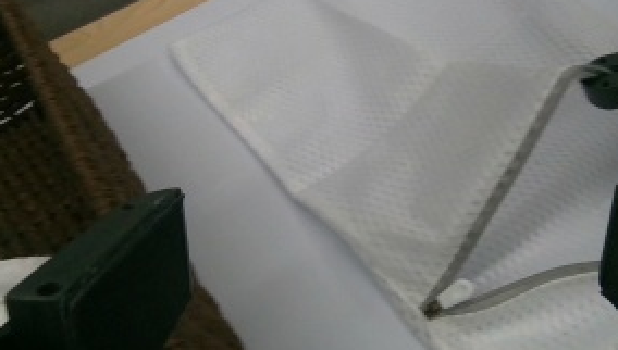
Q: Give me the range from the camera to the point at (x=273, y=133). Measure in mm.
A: 339 mm
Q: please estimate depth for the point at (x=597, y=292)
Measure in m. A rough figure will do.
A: 0.24 m
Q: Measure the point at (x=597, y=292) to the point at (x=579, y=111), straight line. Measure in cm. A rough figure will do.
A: 13 cm
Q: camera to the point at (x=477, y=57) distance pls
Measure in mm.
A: 348 mm
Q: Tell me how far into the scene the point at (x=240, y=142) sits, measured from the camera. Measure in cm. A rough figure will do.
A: 34 cm
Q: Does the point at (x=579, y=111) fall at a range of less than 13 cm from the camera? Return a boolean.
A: False
